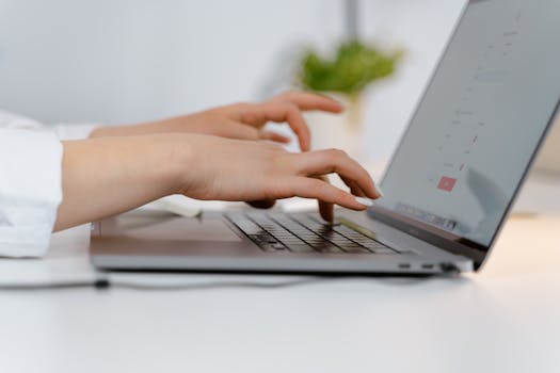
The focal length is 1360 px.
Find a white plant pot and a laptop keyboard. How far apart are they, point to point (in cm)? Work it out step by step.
White plant pot: at (339, 129), depth ≈ 184.7 cm
Laptop keyboard: at (305, 236), depth ≈ 97.2 cm
Gap in the image plane ≈ 13.0 cm
Depth gap = 184.7 − 97.2 = 87.5 cm
Total distance = √(gap in the image plane² + depth gap²) = √(13.0² + 87.5²) = 88.5 cm
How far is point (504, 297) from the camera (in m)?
0.865
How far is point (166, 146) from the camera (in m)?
0.920
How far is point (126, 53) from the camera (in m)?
2.071
